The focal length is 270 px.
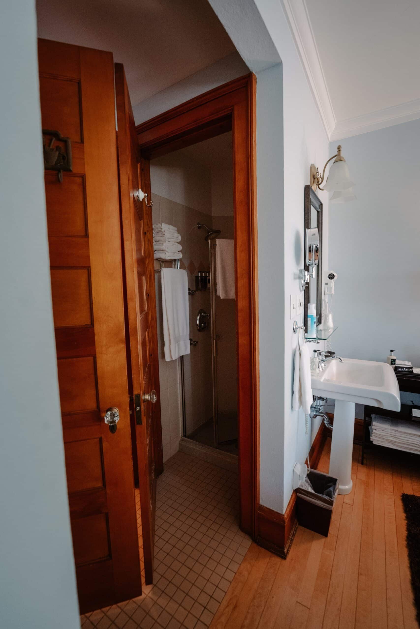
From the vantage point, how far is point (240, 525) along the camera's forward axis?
5.12 ft

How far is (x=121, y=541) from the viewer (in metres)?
1.13

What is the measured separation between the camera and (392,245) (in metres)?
2.18

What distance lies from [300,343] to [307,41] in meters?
1.61

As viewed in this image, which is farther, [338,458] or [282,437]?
[338,458]

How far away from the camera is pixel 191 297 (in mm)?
2500

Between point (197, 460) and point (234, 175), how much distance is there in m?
2.10

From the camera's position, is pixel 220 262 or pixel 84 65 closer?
pixel 84 65

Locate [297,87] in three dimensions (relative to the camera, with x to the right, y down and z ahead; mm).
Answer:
(464, -1204, 1412)

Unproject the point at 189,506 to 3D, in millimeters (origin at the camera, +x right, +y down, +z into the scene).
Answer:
(-132, 1239, 1723)

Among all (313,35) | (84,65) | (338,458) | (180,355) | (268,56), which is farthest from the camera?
(180,355)

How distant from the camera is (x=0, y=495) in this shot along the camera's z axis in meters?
0.24

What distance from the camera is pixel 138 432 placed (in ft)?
3.62

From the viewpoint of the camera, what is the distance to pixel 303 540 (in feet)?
4.84

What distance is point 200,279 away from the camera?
253 cm

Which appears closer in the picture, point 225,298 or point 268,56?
point 268,56

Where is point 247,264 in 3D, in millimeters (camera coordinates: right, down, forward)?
(188, -250, 1326)

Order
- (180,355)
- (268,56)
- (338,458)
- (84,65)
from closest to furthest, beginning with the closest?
1. (84,65)
2. (268,56)
3. (338,458)
4. (180,355)

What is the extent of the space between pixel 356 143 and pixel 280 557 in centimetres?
296

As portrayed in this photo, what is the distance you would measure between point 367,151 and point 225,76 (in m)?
1.51

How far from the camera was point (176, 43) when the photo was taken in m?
1.30

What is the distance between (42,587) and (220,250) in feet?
7.10

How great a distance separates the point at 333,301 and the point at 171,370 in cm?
158
